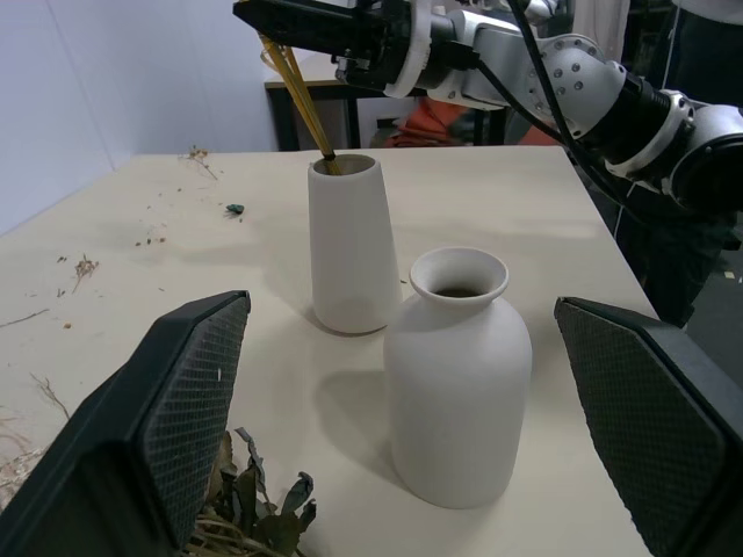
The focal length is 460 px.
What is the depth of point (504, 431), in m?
0.230
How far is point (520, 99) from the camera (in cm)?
30.9
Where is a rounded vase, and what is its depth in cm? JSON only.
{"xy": [459, 383], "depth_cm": 21.1}
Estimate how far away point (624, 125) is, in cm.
30.1
